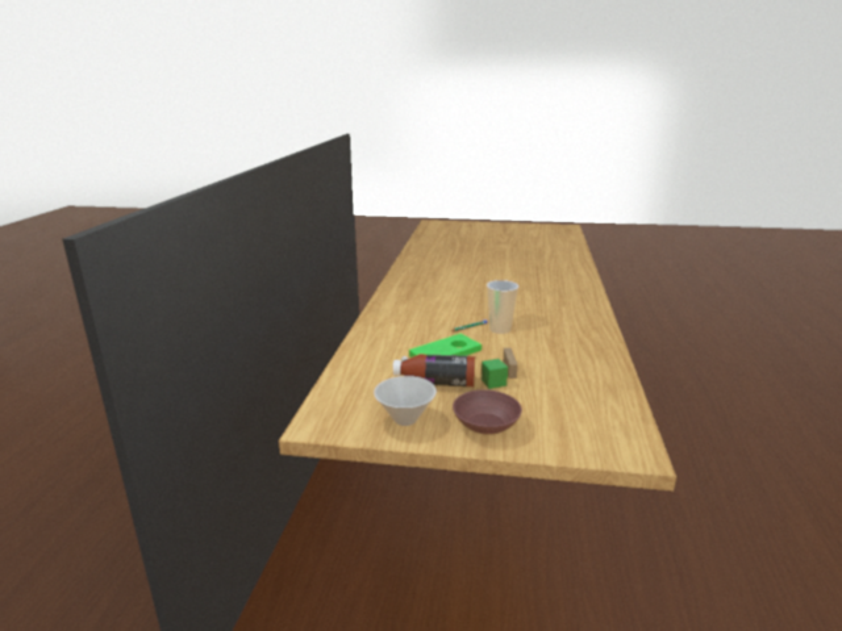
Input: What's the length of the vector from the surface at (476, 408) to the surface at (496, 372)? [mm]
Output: 100
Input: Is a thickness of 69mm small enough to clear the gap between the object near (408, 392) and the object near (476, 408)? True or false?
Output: false
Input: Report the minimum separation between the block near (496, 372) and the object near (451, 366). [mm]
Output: 12
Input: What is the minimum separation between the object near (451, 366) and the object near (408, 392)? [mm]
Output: 55
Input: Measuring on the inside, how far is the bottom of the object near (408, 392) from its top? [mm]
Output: 54
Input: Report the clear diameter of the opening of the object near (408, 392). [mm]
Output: 100
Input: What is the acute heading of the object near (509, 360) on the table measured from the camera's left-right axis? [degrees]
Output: 88
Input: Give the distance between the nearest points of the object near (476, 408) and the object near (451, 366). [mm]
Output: 49
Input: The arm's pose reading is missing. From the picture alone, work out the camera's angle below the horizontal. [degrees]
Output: 23
